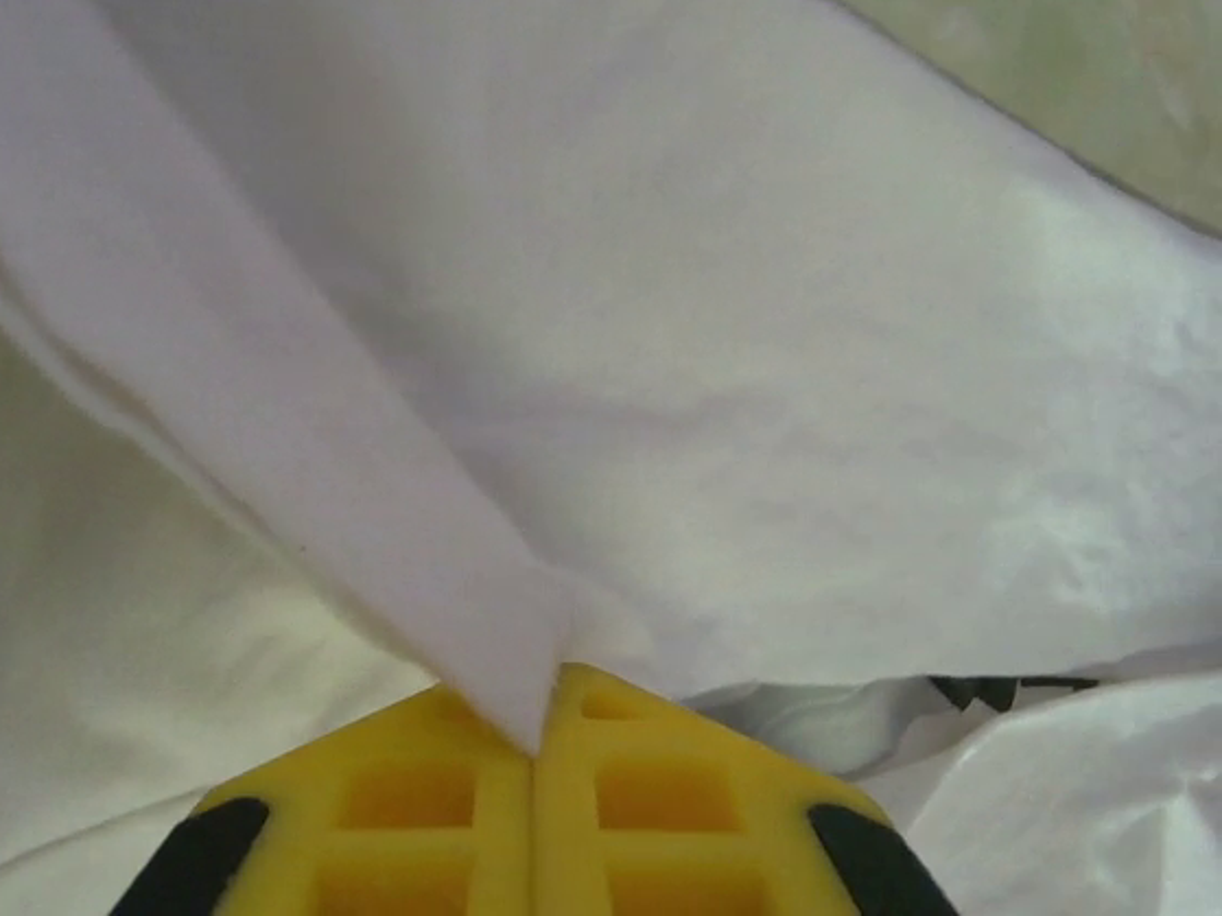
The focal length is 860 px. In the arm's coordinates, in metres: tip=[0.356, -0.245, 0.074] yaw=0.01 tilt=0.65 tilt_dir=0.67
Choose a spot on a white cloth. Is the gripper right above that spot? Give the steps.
White cloth: pixel (479, 414)
Going straight down, the gripper lands at: (359, 528)
Error right in the picture ≈ 0.022 m
Error up in the picture ≈ 0.018 m
Picture right, in the arm's axes = (cos(yaw), sin(yaw)) = (cos(0.01), sin(0.01)) = (1.000, 0.010)
Picture up, in the arm's axes = (-sin(yaw), cos(yaw)) = (-0.010, 1.000)
Move = error right × picture right + error up × picture up = 0.022 × (1.000, 0.010) + 0.018 × (-0.010, 1.000) = (0.022, 0.018) m
Target = tip + move = (0.356, -0.245) + (0.022, 0.018) = (0.378, -0.227) m
Distance to move = √(0.022² + 0.018²) = 0.028 m
Lined up (within 0.02 m)? 0.028 ≥ 0.02, so no
